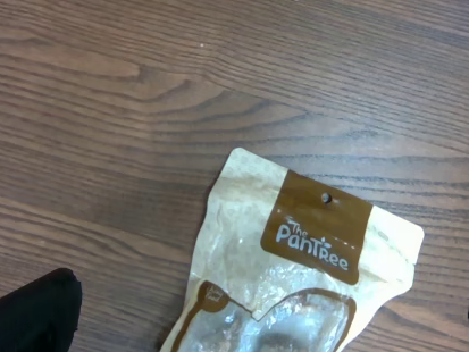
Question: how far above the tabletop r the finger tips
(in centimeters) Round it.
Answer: 18 centimeters

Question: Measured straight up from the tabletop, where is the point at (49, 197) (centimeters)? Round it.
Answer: 0 centimeters

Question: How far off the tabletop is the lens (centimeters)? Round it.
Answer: 28 centimeters

